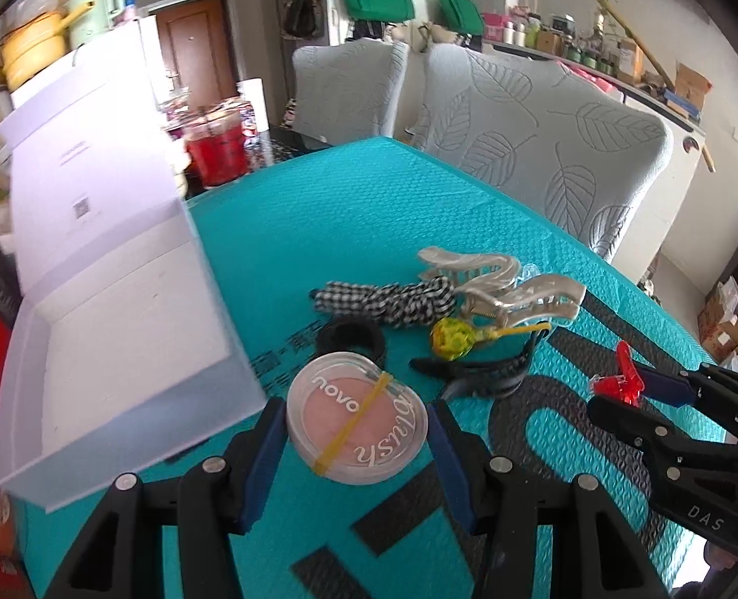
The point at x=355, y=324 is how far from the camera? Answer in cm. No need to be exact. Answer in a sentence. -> From the lens, the point at x=355, y=324 is about 19 cm away.
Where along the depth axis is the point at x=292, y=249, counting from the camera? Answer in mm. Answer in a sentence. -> The z-distance from the camera to the point at x=292, y=249 is 277 mm.
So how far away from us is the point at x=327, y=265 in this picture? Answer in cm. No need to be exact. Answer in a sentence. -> The depth of the point at x=327, y=265 is 26 cm.
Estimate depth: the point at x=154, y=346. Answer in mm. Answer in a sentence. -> From the lens, the point at x=154, y=346 is about 201 mm away.
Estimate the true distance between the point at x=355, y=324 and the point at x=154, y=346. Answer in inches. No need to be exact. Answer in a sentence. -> The 3D distance between the point at x=355, y=324 and the point at x=154, y=346 comes to 6 in.
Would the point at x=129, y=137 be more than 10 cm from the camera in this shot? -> Yes
